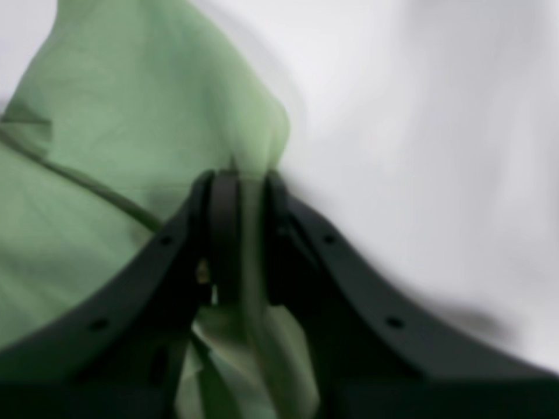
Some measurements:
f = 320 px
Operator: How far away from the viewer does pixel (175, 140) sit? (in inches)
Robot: Pixel (175, 140) has a depth from the camera of 5.2 inches.
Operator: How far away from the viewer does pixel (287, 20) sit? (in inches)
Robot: Pixel (287, 20) has a depth from the camera of 5.5 inches.
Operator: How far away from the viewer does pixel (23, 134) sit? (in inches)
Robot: Pixel (23, 134) has a depth from the camera of 5.6 inches.
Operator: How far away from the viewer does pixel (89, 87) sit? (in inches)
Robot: Pixel (89, 87) has a depth from the camera of 5.4 inches.
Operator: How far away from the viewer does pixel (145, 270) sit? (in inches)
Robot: Pixel (145, 270) has a depth from the camera of 2.8 inches.
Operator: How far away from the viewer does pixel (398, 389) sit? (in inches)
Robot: Pixel (398, 389) has a depth from the camera of 1.6 inches.
